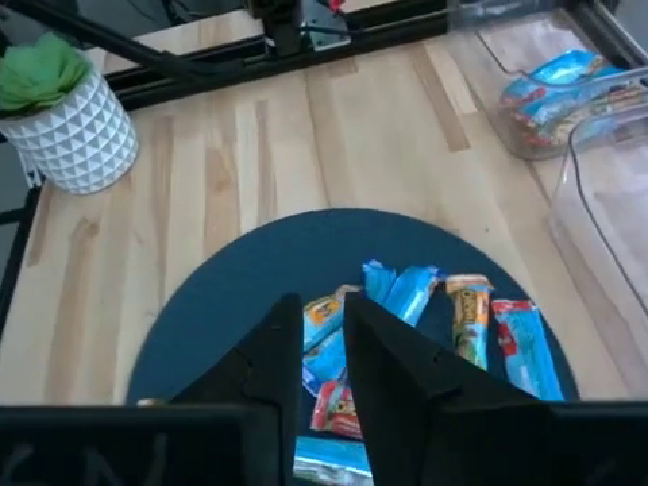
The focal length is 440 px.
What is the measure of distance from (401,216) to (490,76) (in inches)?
9.05

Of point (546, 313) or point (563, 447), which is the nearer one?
point (563, 447)

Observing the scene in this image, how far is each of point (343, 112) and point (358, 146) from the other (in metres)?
0.062

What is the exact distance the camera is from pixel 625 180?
445 millimetres

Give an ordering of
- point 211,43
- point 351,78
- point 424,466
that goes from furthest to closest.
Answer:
point 211,43
point 351,78
point 424,466

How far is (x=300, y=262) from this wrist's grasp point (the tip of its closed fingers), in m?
0.334

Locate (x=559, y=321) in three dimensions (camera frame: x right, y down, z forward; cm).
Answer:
(19.6, 6.6, 38.4)

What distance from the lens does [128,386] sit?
0.399m

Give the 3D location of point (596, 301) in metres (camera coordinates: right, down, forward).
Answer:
(0.228, 0.049, 0.389)

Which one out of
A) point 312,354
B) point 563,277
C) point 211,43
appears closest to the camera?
point 312,354

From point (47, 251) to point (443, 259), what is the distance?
448mm

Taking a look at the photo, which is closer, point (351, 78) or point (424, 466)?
point (424, 466)

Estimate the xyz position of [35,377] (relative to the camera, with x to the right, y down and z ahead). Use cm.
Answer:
(-28.9, 13.5, 41.7)

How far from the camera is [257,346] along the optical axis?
74 millimetres

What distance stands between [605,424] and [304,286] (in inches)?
15.49

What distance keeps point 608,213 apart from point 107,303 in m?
0.504

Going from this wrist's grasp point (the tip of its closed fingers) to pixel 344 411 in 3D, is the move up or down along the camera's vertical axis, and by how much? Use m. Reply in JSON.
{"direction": "down", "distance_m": 0.115}

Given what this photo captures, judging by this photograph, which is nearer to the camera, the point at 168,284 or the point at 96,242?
the point at 168,284

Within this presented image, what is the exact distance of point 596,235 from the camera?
16.54 inches

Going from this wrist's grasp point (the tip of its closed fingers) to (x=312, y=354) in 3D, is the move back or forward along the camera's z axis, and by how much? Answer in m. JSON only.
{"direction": "forward", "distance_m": 0.261}

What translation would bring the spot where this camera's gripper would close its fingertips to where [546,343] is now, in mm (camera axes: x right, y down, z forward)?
(171, 61, 247)

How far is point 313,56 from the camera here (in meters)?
0.593

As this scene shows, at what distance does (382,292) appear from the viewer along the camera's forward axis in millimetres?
394

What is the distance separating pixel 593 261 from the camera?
1.337ft

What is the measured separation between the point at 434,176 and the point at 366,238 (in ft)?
0.346

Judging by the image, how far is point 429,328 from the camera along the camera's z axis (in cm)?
39.0

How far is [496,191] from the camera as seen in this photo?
1.507ft
